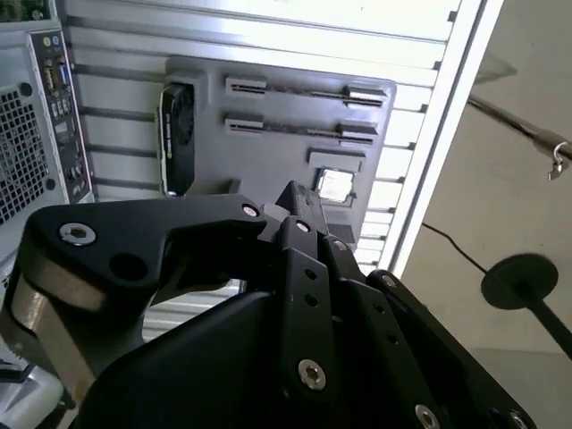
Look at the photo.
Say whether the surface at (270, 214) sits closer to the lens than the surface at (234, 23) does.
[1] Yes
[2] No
1
